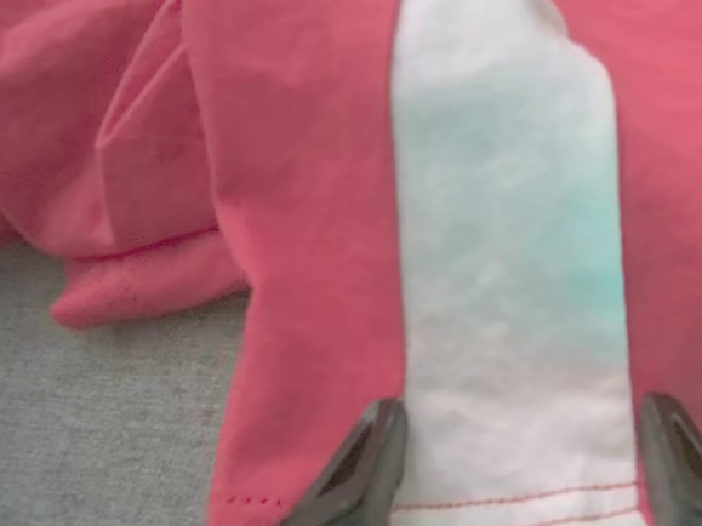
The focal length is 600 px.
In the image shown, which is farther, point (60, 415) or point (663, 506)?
point (60, 415)

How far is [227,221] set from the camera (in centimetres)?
12.0

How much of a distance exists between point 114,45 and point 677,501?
13.2 cm

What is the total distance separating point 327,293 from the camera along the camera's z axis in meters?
0.112

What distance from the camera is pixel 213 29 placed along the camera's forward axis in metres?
0.120

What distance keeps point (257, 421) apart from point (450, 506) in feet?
0.119

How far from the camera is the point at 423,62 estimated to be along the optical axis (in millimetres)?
109

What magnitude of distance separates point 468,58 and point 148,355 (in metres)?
0.090

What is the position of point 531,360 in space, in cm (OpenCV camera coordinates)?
(3.0, 1.6, 9.7)

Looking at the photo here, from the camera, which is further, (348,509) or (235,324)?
(235,324)

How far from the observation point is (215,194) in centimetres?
12.1

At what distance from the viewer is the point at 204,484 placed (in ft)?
0.386

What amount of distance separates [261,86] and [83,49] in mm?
43

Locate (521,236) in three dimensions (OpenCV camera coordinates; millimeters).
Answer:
(28, -5, 100)

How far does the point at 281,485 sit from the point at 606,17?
0.441 ft

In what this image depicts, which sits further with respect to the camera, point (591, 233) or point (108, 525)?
point (108, 525)

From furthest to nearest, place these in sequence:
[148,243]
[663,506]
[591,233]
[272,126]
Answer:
[148,243] > [272,126] > [591,233] > [663,506]

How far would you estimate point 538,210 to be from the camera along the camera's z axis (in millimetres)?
99

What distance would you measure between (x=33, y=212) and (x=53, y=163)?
0.043 ft

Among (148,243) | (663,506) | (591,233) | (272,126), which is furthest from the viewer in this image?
(148,243)

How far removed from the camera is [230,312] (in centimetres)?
13.9

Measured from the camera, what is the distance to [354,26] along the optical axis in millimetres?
116

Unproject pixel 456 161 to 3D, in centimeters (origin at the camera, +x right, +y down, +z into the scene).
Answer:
(1.8, -1.7, 10.5)
